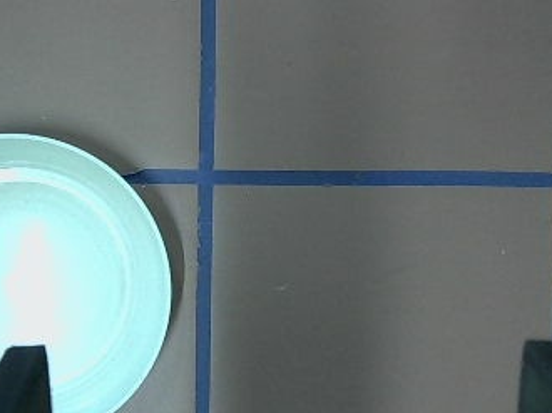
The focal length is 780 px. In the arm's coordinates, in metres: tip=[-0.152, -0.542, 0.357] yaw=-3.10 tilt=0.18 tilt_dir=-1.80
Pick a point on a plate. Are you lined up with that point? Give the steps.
Plate: pixel (10, 239)
Where the gripper would land: (233, 211)
Gap right in the picture ≈ -0.145 m
Gap up in the picture ≈ -0.015 m
Picture right, in the arm's axes = (cos(yaw), sin(yaw)) = (cos(-3.10), sin(-3.10)) = (-0.999, -0.042)
Picture up, in the arm's axes = (-sin(yaw), cos(yaw)) = (0.042, -0.999)
Move = gap right × picture right + gap up × picture up = -0.145 × (-0.999, -0.042) + (-0.015) × (0.042, -0.999) = (0.144, 0.021) m
Goal = tip + move = (-0.152, -0.542) + (0.144, 0.021) = (-0.008, -0.521) m
Distance to move = √(0.144² + 0.021²) = 0.146 m
Lined up (within 0.02 m)? 0.146 ≥ 0.02, so no
